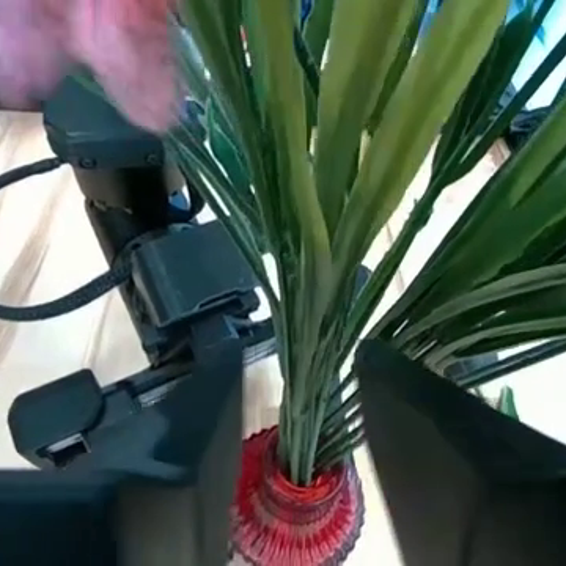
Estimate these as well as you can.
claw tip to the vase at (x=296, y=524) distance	10.0 cm
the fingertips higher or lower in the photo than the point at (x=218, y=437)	higher
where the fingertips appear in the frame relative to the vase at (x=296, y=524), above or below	above
